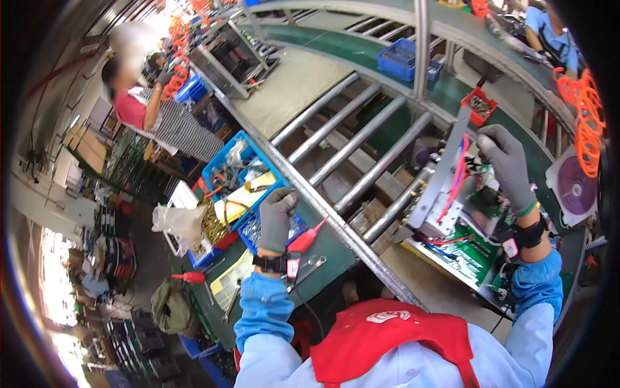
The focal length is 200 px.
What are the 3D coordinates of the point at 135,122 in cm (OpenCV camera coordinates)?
(-94.5, -36.1, 69.9)

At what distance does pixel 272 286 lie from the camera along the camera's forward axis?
0.344 meters

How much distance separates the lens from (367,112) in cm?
159.5

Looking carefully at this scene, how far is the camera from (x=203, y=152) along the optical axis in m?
1.157

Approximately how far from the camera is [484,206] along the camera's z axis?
299 mm

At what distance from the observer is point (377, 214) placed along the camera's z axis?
3.042 ft

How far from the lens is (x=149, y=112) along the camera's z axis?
72.8 cm

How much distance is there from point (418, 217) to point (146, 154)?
2.312 m

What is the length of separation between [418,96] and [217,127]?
163.0 centimetres

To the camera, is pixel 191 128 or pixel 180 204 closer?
pixel 180 204

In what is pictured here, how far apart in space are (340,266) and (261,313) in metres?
0.340

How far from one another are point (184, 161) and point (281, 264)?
178.4 centimetres

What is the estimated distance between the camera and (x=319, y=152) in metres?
1.308

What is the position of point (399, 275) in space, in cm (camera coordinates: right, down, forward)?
(28.1, 27.2, 54.7)

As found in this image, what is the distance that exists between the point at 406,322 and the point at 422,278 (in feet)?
1.206

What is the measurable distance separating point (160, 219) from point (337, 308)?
3.963 feet

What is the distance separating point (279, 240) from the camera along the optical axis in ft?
1.300

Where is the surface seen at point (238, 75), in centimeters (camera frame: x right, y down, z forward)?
(-43.0, -67.1, 97.4)

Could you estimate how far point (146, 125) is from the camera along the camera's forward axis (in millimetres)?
735
